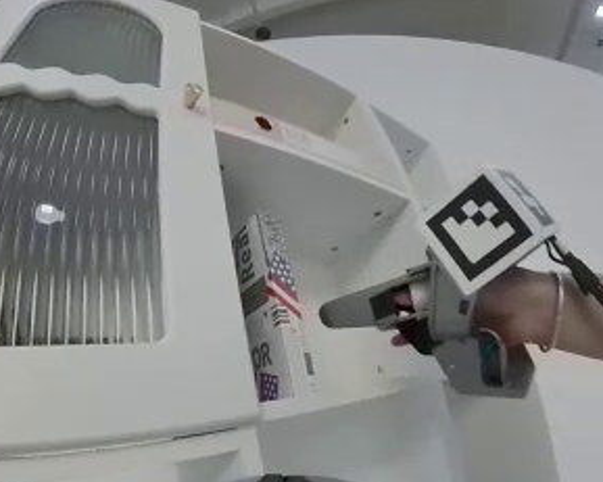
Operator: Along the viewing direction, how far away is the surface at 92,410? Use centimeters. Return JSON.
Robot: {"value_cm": 13.9}
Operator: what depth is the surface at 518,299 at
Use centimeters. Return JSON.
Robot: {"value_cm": 21.6}
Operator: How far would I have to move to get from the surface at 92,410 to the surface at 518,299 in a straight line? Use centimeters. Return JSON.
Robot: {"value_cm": 30.2}
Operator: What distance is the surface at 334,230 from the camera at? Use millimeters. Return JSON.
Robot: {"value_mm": 621}
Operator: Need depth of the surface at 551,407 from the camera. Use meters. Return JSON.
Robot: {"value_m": 0.546}
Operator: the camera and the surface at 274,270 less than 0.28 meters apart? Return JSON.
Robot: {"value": false}
